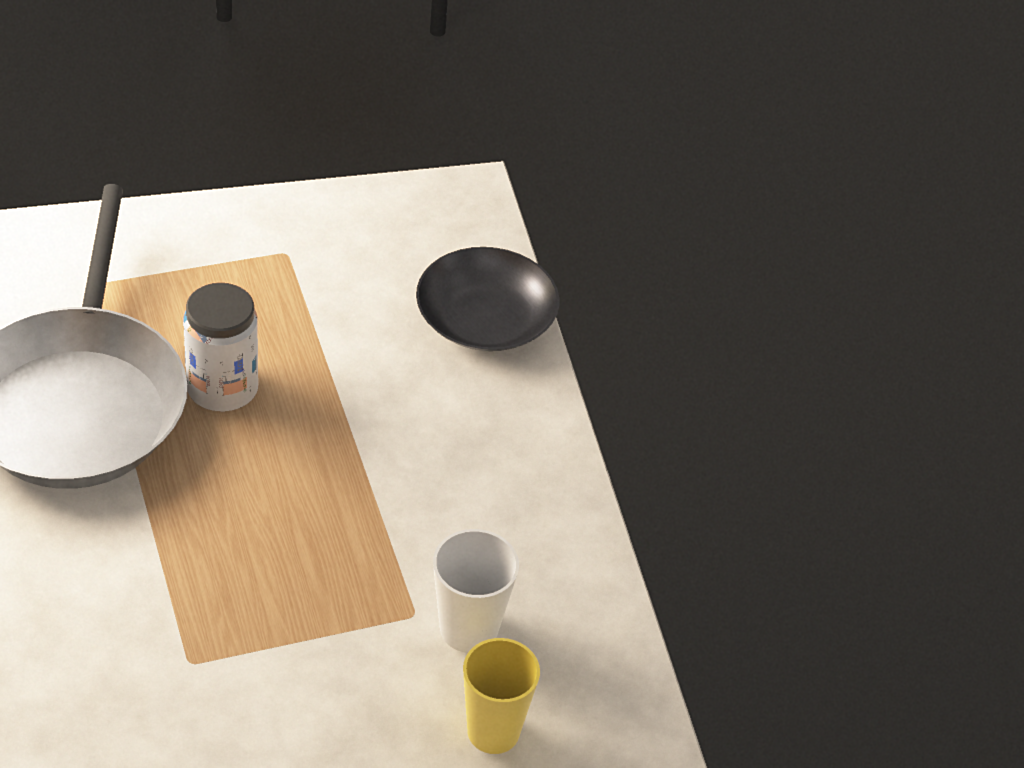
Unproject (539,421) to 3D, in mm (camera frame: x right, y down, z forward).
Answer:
(30, 40, 2322)

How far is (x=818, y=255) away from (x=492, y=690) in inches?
65.58

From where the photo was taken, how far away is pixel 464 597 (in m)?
2.027

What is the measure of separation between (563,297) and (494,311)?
1018mm

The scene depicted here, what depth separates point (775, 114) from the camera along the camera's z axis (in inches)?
148.72

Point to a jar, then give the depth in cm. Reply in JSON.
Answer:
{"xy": [221, 347], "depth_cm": 221.5}

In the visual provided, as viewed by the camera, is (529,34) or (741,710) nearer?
(741,710)

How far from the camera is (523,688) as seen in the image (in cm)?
202.1

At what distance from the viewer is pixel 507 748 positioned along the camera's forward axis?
203.4cm

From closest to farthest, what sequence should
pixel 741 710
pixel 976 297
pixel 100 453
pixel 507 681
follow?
1. pixel 507 681
2. pixel 100 453
3. pixel 741 710
4. pixel 976 297

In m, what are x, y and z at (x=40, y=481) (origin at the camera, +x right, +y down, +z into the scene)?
(-0.477, 0.099, 2.183)

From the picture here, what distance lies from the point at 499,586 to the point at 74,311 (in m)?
0.574

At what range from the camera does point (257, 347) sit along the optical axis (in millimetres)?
2267

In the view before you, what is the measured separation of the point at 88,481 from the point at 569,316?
1341 mm

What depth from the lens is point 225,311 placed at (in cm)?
221.8

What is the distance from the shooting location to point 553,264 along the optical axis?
3.482 m

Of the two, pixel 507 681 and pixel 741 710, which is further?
pixel 741 710

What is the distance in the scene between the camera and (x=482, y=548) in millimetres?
2092
